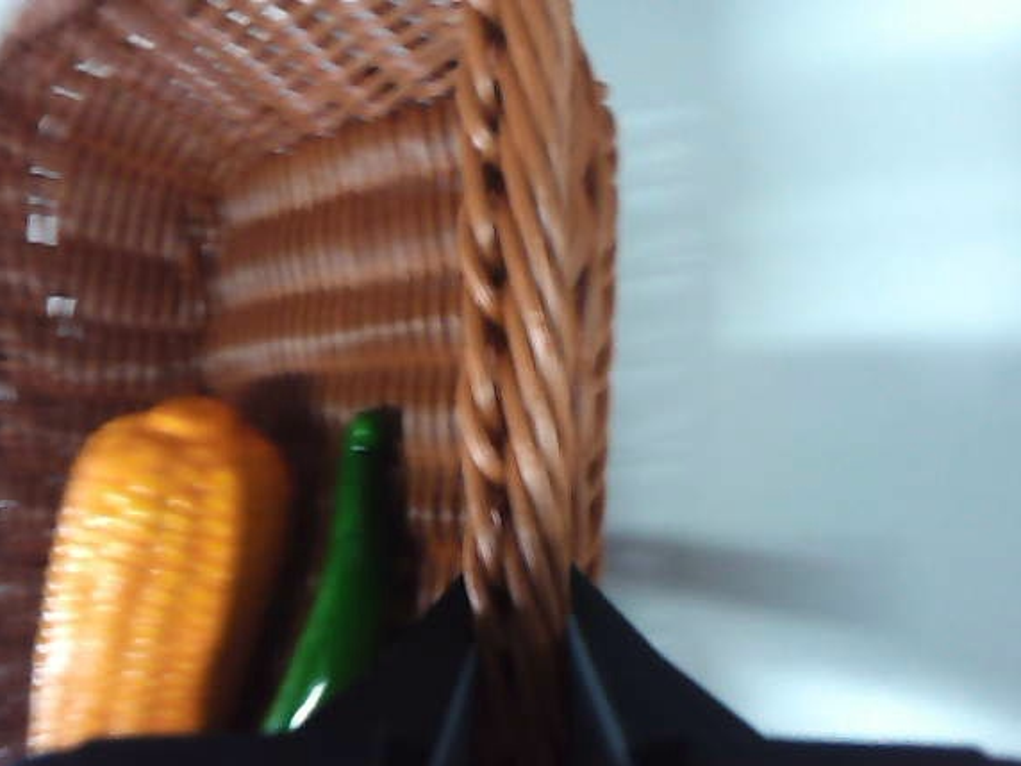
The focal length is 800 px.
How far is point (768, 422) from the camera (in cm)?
19.1
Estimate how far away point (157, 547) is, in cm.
19.8
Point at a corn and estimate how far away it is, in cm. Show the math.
Location: (152, 572)
Opposite edges: (49, 563), (267, 602)
Apparent size = √((267 - 49)² + (602 - 563)²) = 221 px
Real size ≈ 5.4 cm
Distance = focal length × real size / apparent size = 800 × 5.4 / 221 = 19.5 cm
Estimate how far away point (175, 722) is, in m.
0.199
